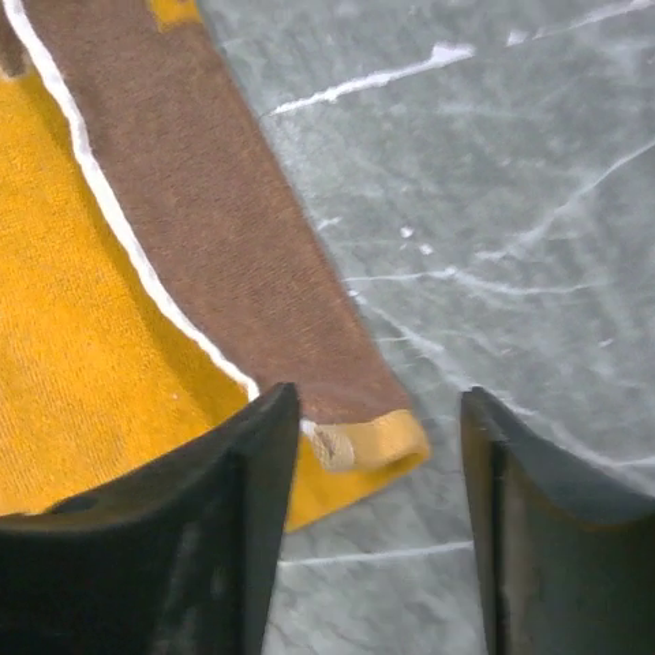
**State whether the towel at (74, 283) appears left or right of the gripper.
A. left
B. right**
A

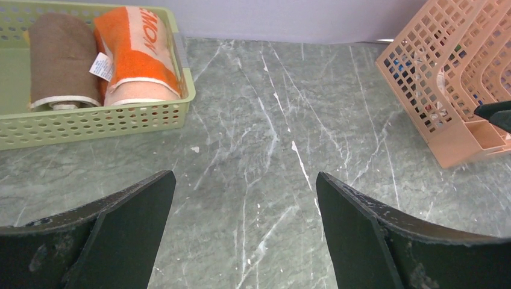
**State whether the orange towel at (130, 32) appears left or right of the gripper.
A. right
B. left**
B

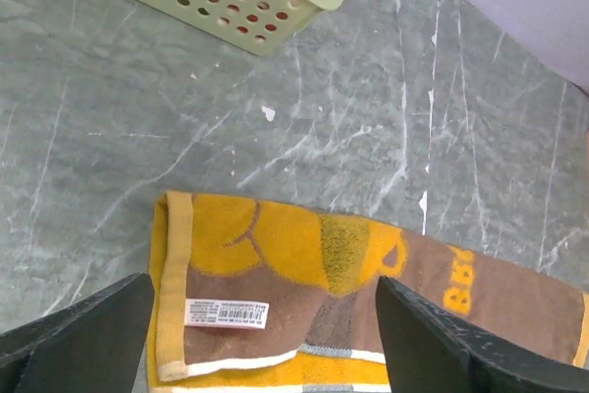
**State whether the small white label appears left or right of the gripper.
A. left
B. right**
A

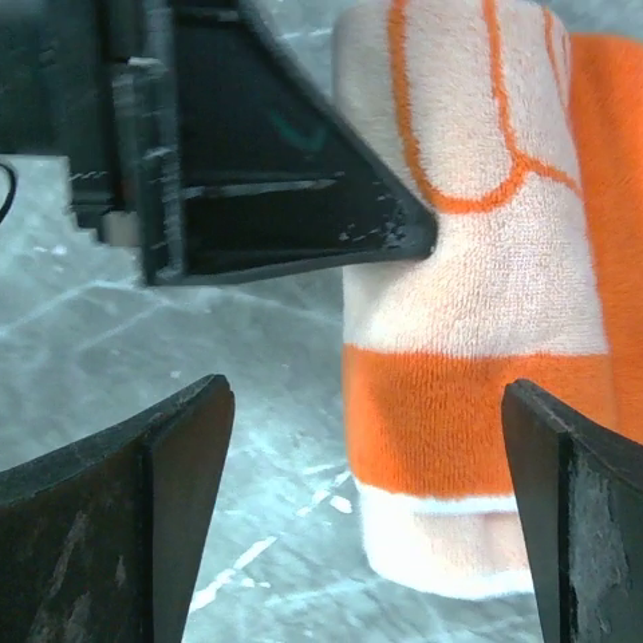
**State whether the towel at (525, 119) appears left or right of the gripper.
A. left
B. right**
B

